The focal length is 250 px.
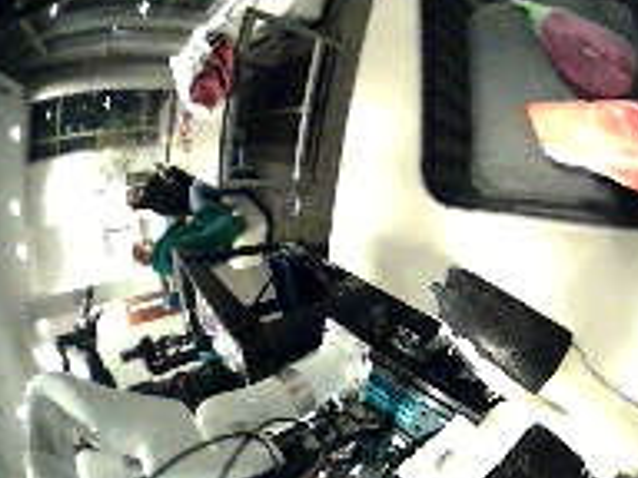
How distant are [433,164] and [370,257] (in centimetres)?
27.6

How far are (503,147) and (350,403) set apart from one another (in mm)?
587

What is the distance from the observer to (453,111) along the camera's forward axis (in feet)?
0.911

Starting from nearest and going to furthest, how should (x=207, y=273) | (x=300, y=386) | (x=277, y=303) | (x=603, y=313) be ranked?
(x=603, y=313), (x=300, y=386), (x=207, y=273), (x=277, y=303)

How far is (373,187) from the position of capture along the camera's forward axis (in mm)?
480

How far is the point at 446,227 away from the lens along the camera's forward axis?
365 mm

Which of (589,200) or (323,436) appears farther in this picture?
(323,436)

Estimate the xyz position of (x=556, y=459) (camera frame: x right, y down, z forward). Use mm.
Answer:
(340, 346, 170)

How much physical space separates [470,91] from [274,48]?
238.3 centimetres

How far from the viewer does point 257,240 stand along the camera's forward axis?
2120 millimetres

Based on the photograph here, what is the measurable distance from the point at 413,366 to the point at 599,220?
1.274 feet

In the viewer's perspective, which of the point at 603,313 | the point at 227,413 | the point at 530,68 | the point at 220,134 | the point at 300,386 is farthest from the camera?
the point at 220,134

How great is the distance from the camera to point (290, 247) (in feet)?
4.826

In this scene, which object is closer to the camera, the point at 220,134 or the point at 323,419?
the point at 323,419

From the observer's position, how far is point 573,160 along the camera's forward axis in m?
0.177

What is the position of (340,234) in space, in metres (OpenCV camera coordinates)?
(0.047, -0.012, 0.569)

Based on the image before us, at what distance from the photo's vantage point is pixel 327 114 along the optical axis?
1565 mm

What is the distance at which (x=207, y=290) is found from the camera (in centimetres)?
89.1

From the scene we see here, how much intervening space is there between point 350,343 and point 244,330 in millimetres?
336

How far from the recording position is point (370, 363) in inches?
17.65

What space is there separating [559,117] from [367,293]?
0.797m

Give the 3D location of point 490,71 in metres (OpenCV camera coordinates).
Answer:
(0.231, -0.261, 0.272)

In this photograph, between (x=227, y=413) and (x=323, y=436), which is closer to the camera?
(x=227, y=413)
